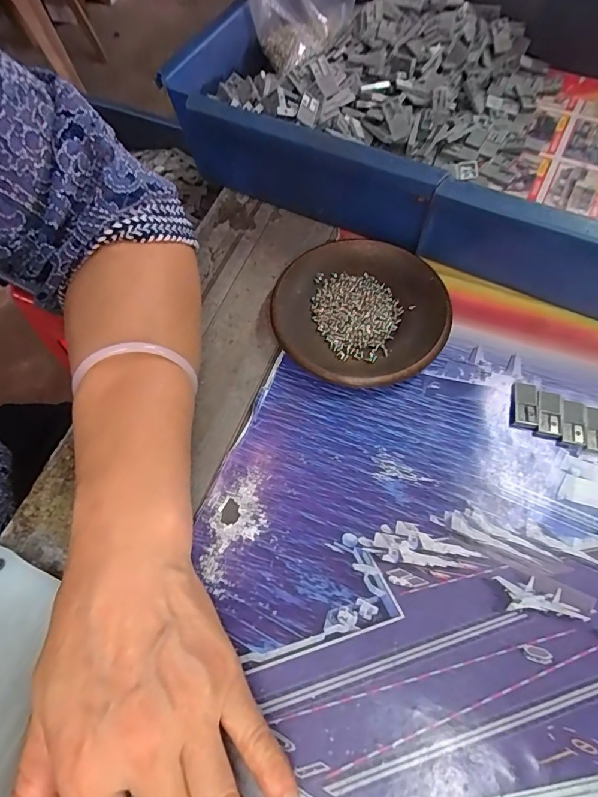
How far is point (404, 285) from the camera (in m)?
0.279
